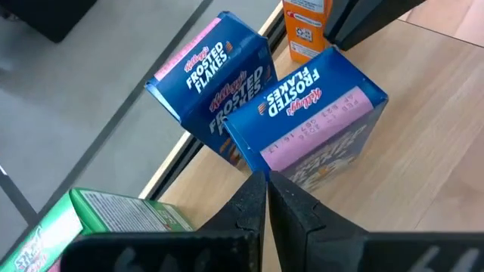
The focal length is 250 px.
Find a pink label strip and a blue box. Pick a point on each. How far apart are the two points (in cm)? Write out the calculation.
Pink label strip: pixel (350, 106), depth ≈ 10.9 cm
Blue box: pixel (219, 72), depth ≈ 13.9 cm
Offset in the image plane ≈ 6.6 cm
Depth offset = 13.9 − 10.9 = 3.0 cm
Distance = √(offset in the image plane² + depth offset²) = √(6.6² + 3.0²) = 7.2 cm
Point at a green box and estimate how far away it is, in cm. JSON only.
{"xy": [89, 211], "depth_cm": 13.3}
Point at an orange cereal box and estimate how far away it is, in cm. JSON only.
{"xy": [306, 12], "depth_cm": 19.6}
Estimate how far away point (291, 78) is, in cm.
12.2
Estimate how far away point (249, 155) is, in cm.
11.4
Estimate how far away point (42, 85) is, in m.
1.830
